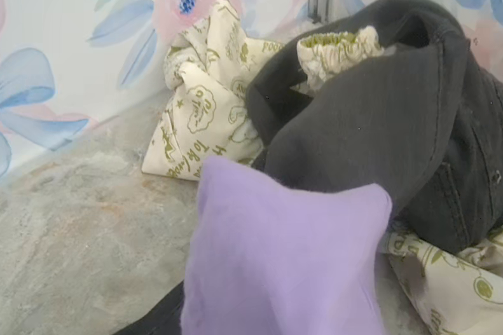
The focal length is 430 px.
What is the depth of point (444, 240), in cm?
30.3
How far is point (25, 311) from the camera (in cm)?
35.1
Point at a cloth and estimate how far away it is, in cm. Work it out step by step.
Location: (215, 60)
Opposite edges: (197, 179), (233, 8)
Size in pixels = √((233 − 197)² + (179 − 8)²) = 175 px
True size ≈ 17.5 cm
Depth = focal length × true size / size in pixels = 430 × 17.5 / 175 = 43.0 cm
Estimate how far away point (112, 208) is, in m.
0.426
